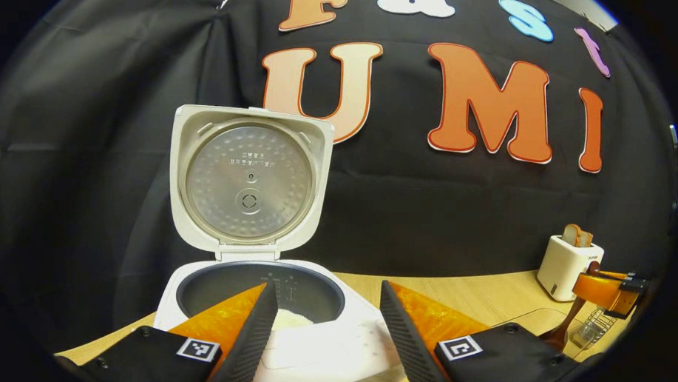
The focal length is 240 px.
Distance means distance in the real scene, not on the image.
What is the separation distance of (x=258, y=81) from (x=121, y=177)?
50.8cm

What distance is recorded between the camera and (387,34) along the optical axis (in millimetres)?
490

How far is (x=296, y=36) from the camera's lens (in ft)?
1.82

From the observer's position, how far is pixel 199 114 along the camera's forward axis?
0.26 meters

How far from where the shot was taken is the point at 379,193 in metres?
0.56

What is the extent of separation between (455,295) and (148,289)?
84.5 centimetres

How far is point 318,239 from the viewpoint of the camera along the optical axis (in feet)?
2.00

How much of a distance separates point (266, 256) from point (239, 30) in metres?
0.86

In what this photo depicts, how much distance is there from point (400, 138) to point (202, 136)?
0.41m

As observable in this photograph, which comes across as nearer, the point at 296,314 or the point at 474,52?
the point at 296,314

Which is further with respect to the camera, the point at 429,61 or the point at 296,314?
the point at 429,61

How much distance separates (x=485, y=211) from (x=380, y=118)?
14.76 inches

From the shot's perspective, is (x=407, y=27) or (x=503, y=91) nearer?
(x=503, y=91)

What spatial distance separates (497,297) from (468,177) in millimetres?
373

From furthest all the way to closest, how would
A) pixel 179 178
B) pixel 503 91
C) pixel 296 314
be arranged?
1. pixel 503 91
2. pixel 296 314
3. pixel 179 178

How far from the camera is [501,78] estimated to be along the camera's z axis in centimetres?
41.9

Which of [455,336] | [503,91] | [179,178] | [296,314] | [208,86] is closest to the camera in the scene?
[455,336]

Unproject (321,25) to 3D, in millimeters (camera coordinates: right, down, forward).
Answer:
(-40, -550, 535)

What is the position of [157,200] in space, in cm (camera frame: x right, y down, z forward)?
(-51.4, 3.6, 52.8)

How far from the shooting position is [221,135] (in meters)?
0.29

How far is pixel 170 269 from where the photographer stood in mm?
545

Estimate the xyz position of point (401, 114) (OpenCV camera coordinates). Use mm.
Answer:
(145, -198, 506)

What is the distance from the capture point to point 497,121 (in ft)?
1.45
